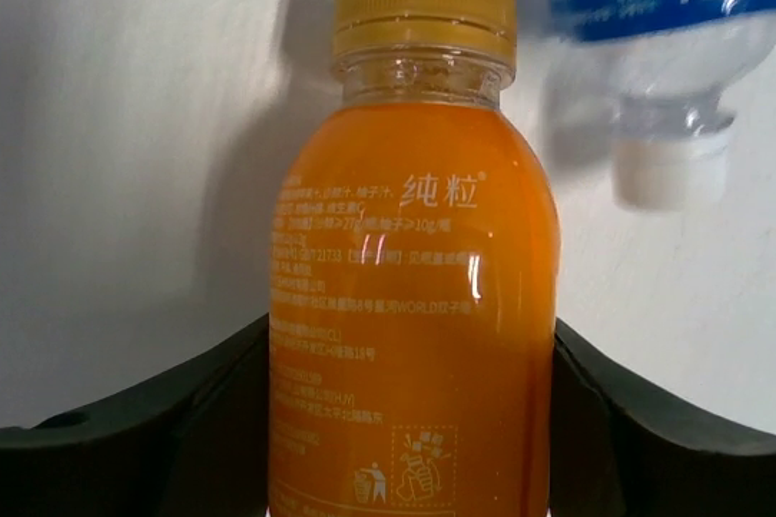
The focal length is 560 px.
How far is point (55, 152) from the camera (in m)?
0.12
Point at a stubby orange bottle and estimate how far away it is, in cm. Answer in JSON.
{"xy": [408, 335], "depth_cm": 9.5}
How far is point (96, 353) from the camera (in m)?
0.13
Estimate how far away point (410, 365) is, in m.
0.10
